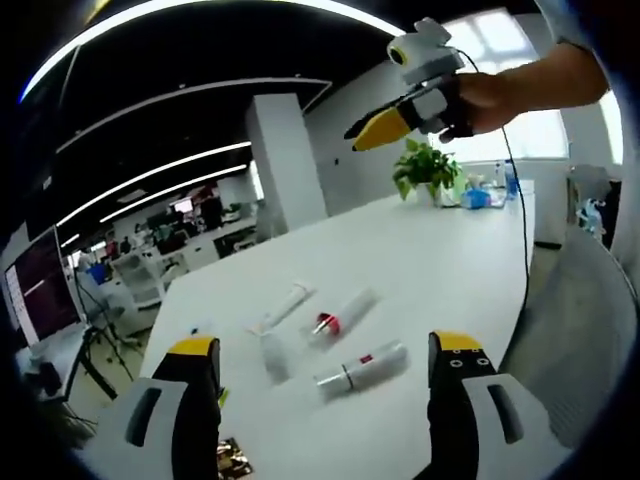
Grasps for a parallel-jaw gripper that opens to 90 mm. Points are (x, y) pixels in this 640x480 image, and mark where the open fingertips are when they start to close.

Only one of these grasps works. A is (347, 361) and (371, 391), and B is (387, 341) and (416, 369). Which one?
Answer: A

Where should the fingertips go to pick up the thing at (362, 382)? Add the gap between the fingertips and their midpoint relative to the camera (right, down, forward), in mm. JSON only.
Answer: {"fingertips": [[353, 357], [375, 391]], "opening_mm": 70, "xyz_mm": [51, 171, 229]}

